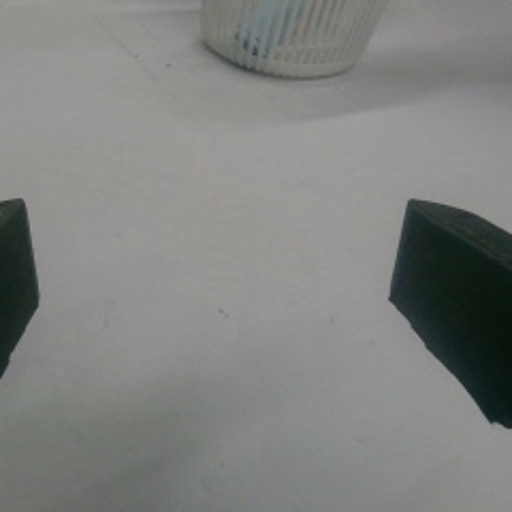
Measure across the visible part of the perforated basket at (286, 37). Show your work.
Actual size: about 11.4 cm
Edge pixels: (203, 38), (368, 38)
Size in the image = 368 - 203 = 165 px
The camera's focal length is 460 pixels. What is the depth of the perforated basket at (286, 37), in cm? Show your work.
Distance from the camera = focal length * actual size / size in the image = 460 * 11.4 / 165 = 31.8 cm
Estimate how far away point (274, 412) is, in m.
0.15
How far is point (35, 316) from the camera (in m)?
0.16
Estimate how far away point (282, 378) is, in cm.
15.7
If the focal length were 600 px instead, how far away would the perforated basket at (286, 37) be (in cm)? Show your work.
Distance from the camera = focal length * actual size / size in the image = 600 * 11.4 / 165 = 41.5 cm
